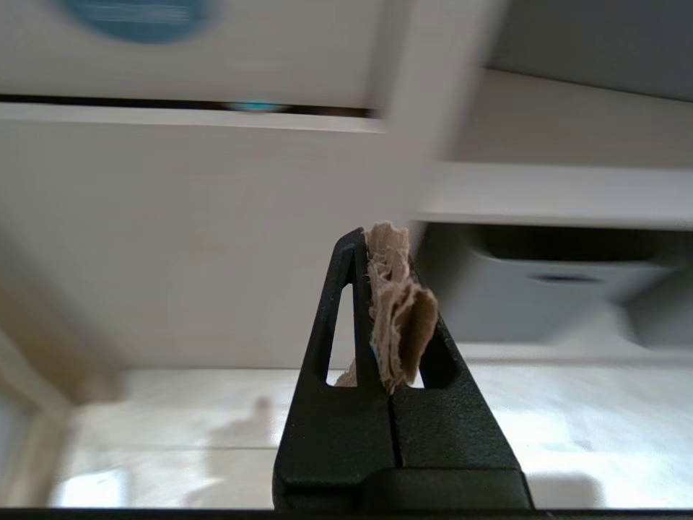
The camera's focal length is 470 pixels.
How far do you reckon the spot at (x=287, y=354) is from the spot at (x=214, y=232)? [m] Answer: 0.336 m.
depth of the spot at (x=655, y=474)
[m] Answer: 0.797 m.
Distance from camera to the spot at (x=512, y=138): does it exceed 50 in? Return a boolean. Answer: False
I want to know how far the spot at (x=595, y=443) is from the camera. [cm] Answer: 81.8 cm.
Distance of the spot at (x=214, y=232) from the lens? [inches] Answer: 17.2 in.
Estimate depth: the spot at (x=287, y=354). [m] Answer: 0.723 m.
